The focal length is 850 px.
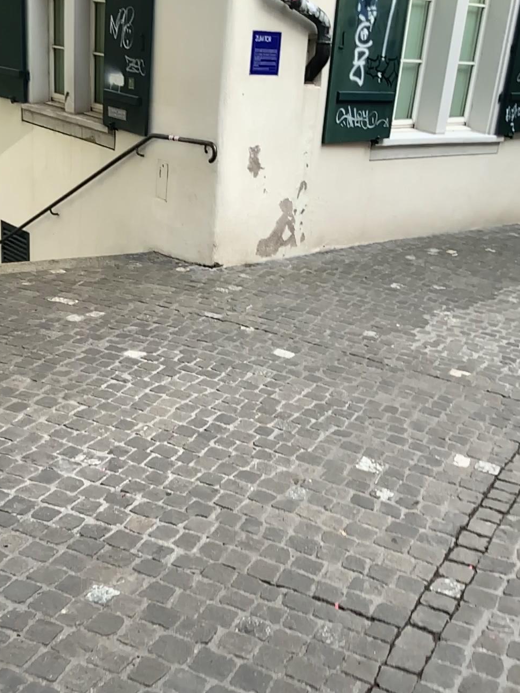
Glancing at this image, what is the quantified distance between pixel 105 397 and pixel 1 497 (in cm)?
96

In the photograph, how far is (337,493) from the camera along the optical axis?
10.6ft

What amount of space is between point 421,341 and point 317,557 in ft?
7.98

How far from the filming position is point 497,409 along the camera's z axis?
4207 mm

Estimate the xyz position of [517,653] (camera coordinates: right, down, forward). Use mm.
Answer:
(729, 868, 2377)

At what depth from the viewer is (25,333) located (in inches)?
179

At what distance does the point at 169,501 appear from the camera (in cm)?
302

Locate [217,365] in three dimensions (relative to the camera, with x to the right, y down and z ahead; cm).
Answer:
(-21, 10, 428)

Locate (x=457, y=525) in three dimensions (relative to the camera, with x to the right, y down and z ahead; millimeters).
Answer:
(724, 656, 3093)

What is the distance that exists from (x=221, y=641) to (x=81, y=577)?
49cm

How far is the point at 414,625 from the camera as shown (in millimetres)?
2481

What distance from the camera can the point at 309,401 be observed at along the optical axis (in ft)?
13.2

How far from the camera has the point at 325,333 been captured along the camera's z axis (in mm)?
4907

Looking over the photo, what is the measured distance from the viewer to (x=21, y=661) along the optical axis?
213 cm

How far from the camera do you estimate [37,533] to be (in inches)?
107
